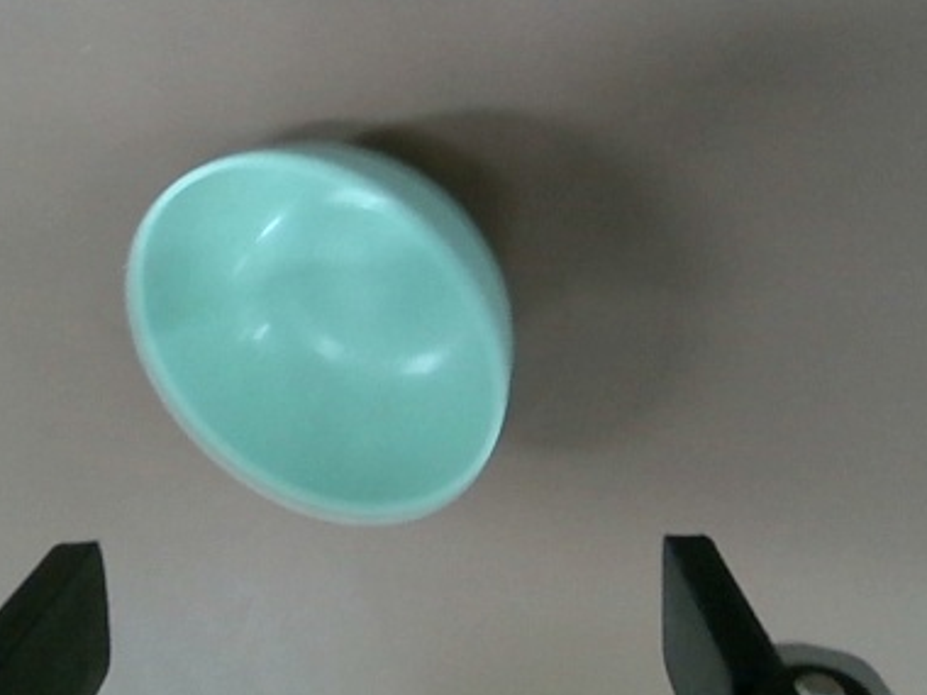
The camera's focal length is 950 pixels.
The green bowl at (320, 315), left or right of the fingertips, and how much?
Answer:
left 35 millimeters
The green bowl — how far ahead of the fingertips along the approach axis?
Answer:
~190 millimeters
